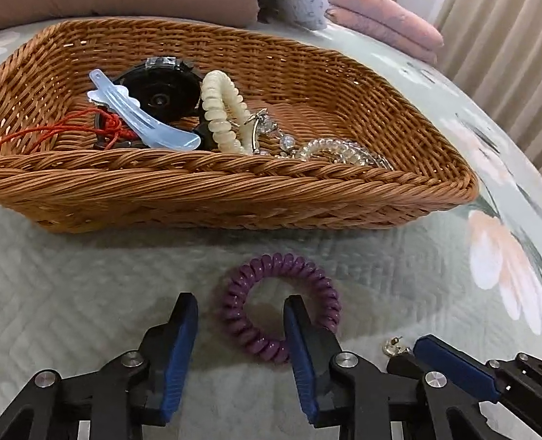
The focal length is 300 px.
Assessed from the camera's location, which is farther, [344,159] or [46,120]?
[344,159]

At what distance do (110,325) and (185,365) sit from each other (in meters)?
0.041

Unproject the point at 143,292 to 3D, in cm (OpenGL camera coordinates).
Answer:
(-5.5, -3.1, -11.9)

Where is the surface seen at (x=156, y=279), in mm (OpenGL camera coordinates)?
(-50, -26, -124)

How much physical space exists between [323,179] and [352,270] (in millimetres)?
81

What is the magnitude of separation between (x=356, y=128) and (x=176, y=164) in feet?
0.681

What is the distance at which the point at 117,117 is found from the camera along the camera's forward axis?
118 mm

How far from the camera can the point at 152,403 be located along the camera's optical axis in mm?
61

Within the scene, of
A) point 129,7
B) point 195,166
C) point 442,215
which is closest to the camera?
point 195,166

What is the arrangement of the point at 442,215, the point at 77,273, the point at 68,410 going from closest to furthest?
the point at 68,410 < the point at 77,273 < the point at 442,215

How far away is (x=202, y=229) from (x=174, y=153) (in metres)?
0.070

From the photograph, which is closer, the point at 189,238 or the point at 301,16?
the point at 189,238

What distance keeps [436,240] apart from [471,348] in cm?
9.1

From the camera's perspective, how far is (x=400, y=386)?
0.235ft

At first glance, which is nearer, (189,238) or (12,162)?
(12,162)

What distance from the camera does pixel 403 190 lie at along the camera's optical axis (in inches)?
4.76

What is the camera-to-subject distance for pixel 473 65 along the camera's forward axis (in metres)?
1.401

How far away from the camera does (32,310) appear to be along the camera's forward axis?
0.094 meters

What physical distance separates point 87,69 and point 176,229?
0.157m

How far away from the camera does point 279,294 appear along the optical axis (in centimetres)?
14.0

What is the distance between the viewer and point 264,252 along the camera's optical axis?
0.154 m

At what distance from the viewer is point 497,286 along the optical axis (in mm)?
210

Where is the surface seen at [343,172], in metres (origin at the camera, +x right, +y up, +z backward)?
(0.028, 0.018, -0.112)
